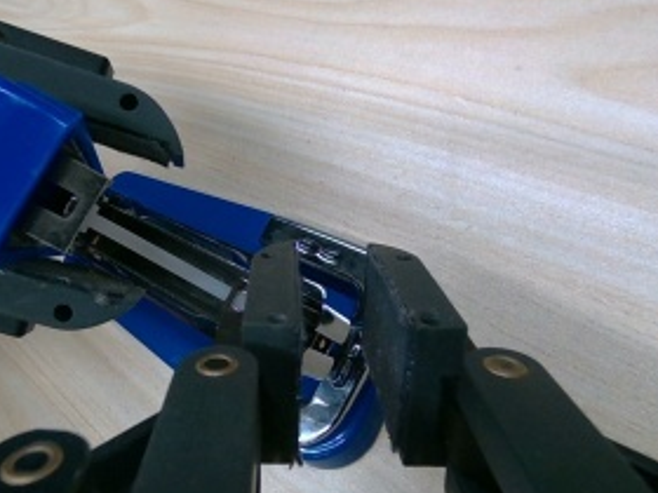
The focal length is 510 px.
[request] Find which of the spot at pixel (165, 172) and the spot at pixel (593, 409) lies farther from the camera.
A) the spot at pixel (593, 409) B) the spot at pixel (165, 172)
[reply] B
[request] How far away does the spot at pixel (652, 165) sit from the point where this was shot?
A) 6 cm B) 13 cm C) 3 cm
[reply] B
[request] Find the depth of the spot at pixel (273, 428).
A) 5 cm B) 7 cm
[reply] B
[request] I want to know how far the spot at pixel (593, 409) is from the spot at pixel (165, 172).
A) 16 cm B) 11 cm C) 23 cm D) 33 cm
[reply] A
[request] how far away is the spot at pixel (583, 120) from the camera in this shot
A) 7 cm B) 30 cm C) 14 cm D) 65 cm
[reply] C
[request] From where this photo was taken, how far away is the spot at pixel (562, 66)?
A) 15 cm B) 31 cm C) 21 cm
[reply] A
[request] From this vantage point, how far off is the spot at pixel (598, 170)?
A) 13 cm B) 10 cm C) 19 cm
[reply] A
